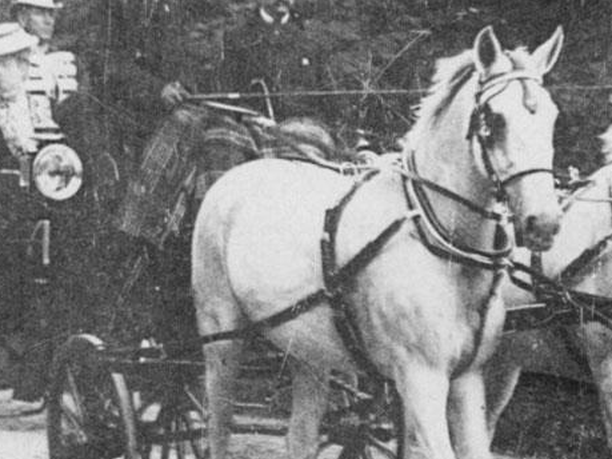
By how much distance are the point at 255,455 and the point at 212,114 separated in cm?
301

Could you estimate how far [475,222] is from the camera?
17.5 ft

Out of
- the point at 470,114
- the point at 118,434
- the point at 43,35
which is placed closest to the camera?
the point at 470,114

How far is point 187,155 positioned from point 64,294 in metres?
0.87

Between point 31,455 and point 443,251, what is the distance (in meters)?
4.10

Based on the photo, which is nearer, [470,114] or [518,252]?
[470,114]

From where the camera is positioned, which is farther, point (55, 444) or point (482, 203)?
point (55, 444)

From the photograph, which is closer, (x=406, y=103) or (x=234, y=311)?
(x=234, y=311)

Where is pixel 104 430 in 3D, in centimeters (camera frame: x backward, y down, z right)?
(-638, 87, -87)

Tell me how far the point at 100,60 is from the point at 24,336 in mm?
1529

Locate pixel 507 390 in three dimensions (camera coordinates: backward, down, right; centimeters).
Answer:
(-714, 79, 99)

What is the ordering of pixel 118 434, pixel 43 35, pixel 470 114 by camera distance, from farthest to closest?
1. pixel 43 35
2. pixel 118 434
3. pixel 470 114

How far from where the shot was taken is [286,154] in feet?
22.9

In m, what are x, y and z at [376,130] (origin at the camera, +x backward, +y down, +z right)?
(-8.18, -0.56, 0.40)

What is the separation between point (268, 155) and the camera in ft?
22.9

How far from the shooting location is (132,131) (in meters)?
7.10

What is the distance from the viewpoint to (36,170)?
683 centimetres

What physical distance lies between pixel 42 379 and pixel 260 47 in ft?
6.70

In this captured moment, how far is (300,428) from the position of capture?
6248 millimetres

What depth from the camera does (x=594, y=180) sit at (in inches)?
253

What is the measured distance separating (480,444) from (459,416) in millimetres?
141

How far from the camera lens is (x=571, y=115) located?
7.76m

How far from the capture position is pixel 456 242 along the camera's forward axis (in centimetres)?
535
